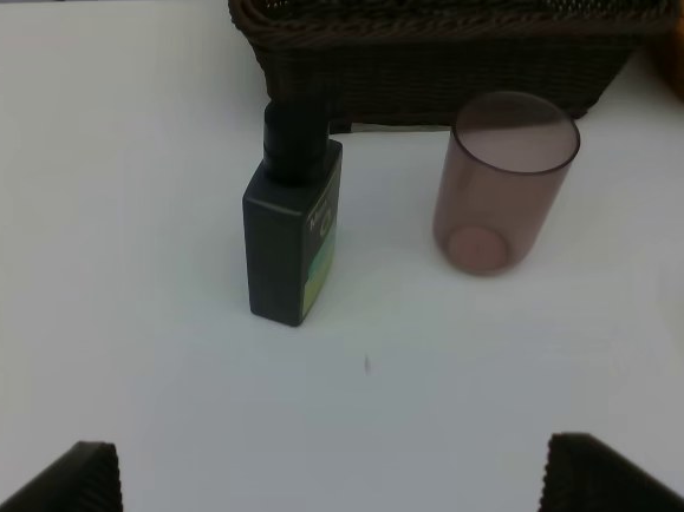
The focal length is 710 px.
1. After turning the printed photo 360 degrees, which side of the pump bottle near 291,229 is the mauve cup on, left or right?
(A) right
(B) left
(A)
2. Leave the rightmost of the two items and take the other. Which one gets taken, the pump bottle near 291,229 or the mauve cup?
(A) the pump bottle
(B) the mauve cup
(A)
